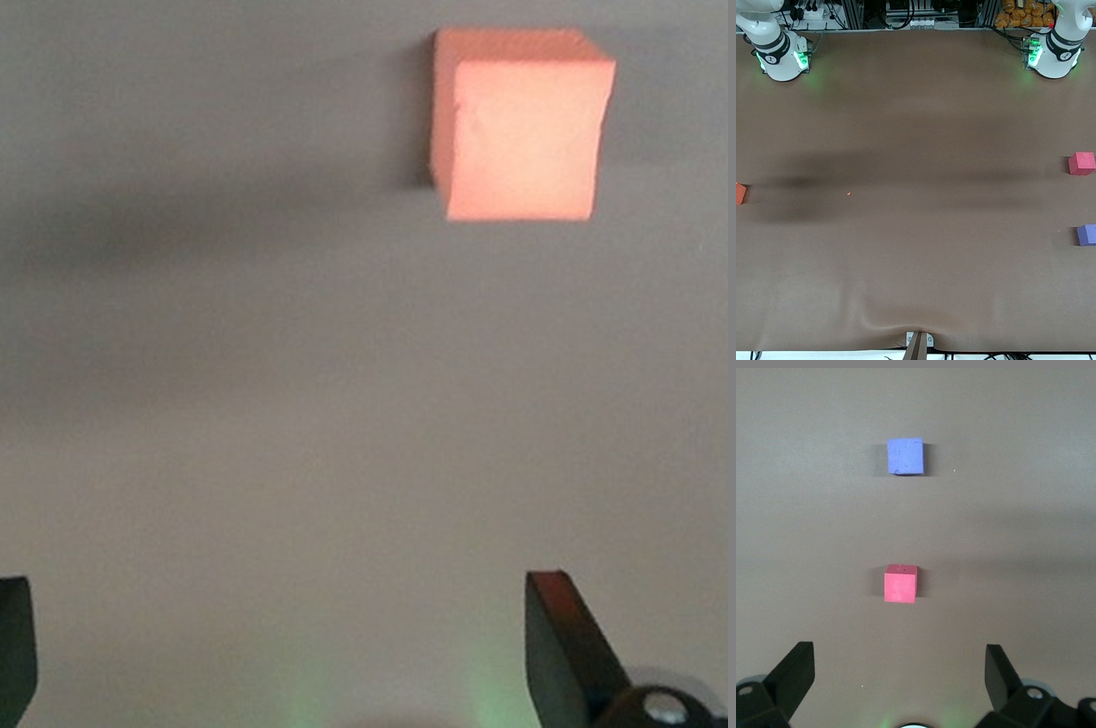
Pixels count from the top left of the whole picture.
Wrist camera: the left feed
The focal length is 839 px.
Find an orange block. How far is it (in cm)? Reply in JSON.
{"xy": [517, 124], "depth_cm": 32.3}
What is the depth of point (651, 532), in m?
0.50
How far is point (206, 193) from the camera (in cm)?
39.3
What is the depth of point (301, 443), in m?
0.47
